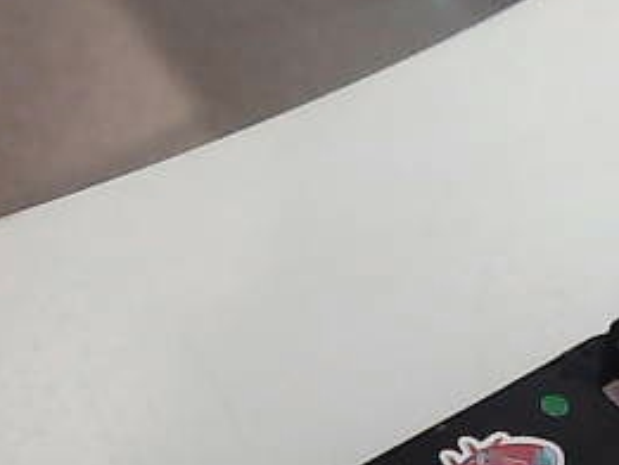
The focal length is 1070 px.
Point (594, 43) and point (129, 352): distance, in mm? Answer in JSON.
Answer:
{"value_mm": 296}
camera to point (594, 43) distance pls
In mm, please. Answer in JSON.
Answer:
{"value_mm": 560}
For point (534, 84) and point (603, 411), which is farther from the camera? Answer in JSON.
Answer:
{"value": "point (534, 84)"}
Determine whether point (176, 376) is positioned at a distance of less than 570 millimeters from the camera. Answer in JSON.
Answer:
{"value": true}
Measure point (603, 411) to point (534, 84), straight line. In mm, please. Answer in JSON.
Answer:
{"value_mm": 210}
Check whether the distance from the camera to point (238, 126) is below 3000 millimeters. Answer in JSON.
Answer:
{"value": true}
